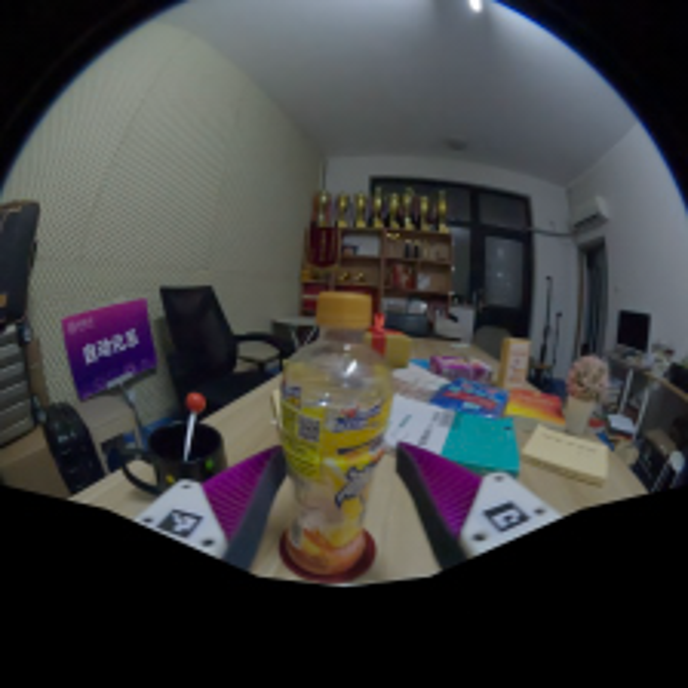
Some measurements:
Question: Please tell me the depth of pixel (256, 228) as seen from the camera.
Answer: around 2.24 m

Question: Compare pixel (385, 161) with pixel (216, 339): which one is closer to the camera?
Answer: pixel (216, 339)

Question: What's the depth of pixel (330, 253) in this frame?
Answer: around 3.32 m

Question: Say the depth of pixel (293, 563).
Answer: around 0.17 m

